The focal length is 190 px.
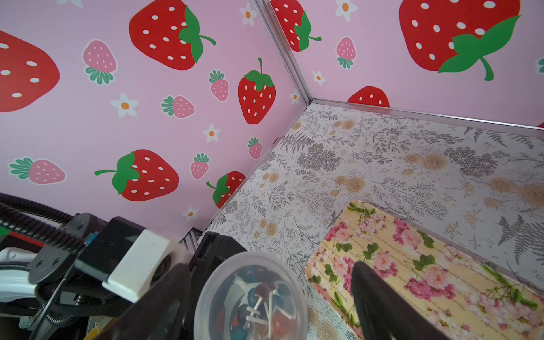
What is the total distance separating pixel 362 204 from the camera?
460mm

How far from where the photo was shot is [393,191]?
1.463ft

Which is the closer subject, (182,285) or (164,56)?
(182,285)

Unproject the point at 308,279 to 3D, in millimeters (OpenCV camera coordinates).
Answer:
(91, 237, 430)

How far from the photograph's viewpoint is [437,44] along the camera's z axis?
0.402 meters

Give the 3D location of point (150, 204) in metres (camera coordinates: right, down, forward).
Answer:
(-0.417, 0.125, 0.669)

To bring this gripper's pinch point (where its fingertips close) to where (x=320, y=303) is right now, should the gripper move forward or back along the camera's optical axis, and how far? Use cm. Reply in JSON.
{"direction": "forward", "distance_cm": 30.7}

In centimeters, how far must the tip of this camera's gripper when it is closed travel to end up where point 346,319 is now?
37.3

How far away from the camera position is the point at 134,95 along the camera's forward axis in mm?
548

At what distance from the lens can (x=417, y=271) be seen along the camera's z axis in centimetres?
34.4

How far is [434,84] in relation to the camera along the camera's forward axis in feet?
1.514

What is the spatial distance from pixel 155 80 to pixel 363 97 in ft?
2.186

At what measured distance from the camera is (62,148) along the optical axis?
0.503 metres

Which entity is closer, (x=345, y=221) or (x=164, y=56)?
(x=345, y=221)

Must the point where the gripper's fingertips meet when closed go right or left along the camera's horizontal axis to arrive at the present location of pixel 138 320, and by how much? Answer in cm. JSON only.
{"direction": "left", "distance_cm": 4.3}

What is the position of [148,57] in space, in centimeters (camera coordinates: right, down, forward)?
(-34.0, -28.9, 53.7)

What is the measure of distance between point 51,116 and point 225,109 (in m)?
0.452

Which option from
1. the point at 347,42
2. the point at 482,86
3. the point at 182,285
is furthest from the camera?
the point at 347,42

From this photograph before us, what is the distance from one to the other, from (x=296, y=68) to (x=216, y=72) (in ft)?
1.085

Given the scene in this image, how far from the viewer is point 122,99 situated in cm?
53.6

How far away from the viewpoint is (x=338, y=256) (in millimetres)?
429

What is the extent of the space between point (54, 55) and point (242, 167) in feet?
1.962

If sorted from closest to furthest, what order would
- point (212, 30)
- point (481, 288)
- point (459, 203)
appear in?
point (481, 288) → point (459, 203) → point (212, 30)

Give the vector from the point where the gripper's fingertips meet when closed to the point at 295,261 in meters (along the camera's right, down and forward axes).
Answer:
(0.067, 0.173, 0.386)

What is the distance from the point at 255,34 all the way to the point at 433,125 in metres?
0.606

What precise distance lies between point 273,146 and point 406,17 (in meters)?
0.581

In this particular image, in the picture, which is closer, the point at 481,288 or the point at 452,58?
the point at 481,288
